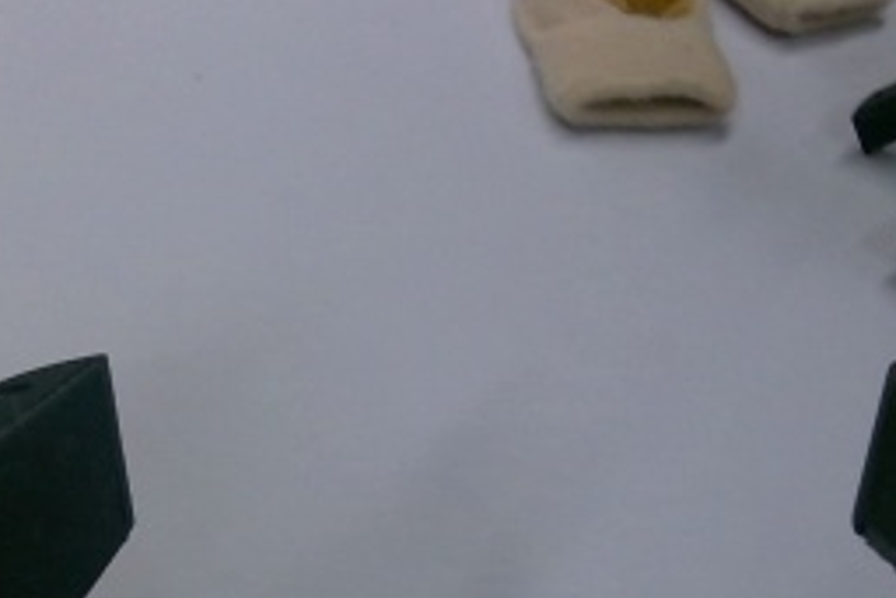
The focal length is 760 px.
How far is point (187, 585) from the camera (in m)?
0.193
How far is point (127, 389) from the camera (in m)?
0.224
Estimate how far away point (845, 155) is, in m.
0.308
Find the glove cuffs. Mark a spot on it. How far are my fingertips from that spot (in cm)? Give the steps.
Where the fingertips would meet: pixel (512, 419), depth ~ 11.2 cm
Glove cuffs: pixel (631, 68), depth ~ 29.2 cm
Forward = object depth - fingertip depth = 29.2 - 11.2 = 18.0 cm
Right of the fingertips ~ 6.2 cm
Down from the fingertips ~ -13.2 cm
Total distance = sqrt(forward**2 + right**2 + down**2) = sqrt(18.0**2 + 6.2**2 + (-13.2)**2) = 23.2 cm
